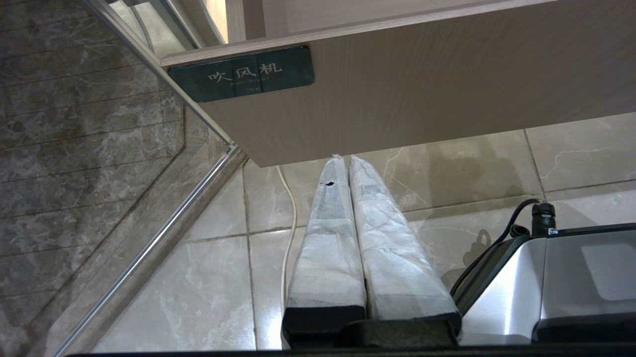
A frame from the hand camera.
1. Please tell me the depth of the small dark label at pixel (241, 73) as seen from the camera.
9 in.
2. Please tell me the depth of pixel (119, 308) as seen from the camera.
23 in.
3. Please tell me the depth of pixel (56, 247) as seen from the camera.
24 in.
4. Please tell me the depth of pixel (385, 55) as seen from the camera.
9 in.
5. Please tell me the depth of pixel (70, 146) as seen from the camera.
26 in.
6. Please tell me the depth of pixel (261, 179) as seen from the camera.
26 in.
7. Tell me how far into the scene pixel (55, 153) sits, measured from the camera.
26 in.
